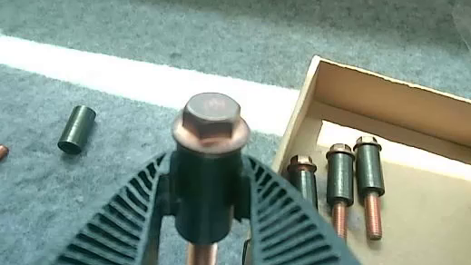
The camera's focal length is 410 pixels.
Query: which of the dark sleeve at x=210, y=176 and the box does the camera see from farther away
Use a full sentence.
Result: Of the dark sleeve at x=210, y=176 and the box, the one sitting further away is the box.
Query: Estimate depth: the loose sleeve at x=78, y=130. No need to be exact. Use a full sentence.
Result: The camera is separated from the loose sleeve at x=78, y=130 by 305 millimeters.
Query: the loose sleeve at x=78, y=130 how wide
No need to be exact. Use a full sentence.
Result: Width-wise, the loose sleeve at x=78, y=130 comes in at 18 millimeters.
